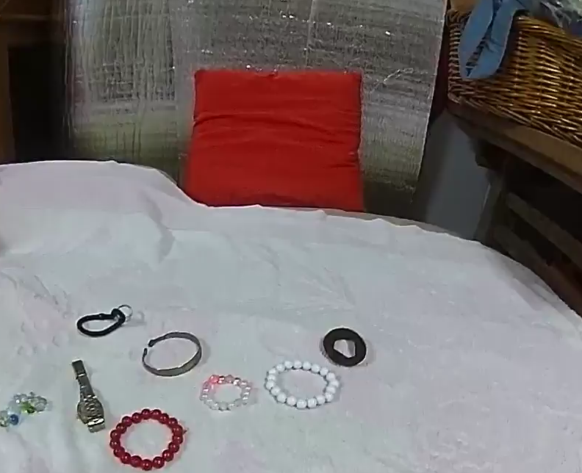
[INFO] the spot at pixel column 498, row 247/the spot at pixel column 533, row 283 farther from lens: The spot at pixel column 498, row 247
[INFO] 3D dist the spot at pixel column 78, row 121 to the spot at pixel column 166, row 296: 876mm
[INFO] the spot at pixel column 70, row 189 to the spot at pixel column 498, row 247 dist: 1115mm
[INFO] nearer of the spot at pixel column 579, row 198 and the spot at pixel column 166, row 296: The spot at pixel column 166, row 296
[INFO] the spot at pixel column 383, row 108 observed depth: 1157mm
[INFO] the spot at pixel column 70, row 189 depth: 767mm
[INFO] spatial distance the spot at pixel column 383, row 108 to the spot at pixel column 579, row 198: 548mm
